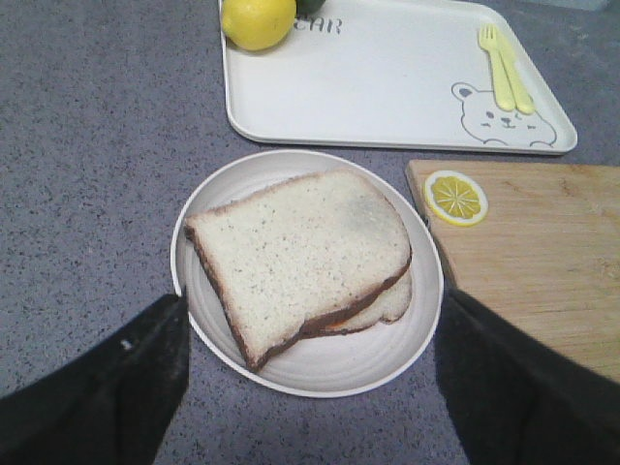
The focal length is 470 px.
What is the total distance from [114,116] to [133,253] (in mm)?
140

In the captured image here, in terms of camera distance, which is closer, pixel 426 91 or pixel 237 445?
pixel 237 445

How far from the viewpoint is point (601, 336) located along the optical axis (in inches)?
14.49

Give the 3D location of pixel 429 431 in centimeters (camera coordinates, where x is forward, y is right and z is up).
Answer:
(31.3, 7.8, -14.4)

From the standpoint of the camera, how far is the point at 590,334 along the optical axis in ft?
1.205

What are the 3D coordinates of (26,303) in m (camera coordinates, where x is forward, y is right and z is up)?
(0.305, -0.181, -0.059)

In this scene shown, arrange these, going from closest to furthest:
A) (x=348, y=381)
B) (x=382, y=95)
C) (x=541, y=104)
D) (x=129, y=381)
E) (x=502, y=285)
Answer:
(x=129, y=381) → (x=348, y=381) → (x=502, y=285) → (x=382, y=95) → (x=541, y=104)

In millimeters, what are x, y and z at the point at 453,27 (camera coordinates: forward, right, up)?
(618, 185, 237)

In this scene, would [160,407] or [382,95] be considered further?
[382,95]

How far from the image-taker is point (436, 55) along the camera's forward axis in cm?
57.4

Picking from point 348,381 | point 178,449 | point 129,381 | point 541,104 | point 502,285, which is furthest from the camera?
point 541,104

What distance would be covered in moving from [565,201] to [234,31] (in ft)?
1.169

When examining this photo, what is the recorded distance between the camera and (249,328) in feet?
0.923

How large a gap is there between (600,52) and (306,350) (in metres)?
0.620

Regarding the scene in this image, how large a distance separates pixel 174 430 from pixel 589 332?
30.9 centimetres

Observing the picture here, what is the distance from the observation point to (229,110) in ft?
1.403

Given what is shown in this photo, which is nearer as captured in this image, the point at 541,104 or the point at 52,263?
the point at 52,263

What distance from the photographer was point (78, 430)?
6.7 cm

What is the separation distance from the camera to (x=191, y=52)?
484mm

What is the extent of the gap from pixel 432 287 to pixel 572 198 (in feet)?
0.643

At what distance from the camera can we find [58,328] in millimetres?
300

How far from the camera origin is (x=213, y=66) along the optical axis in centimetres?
47.9

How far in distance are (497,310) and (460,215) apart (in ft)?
0.280
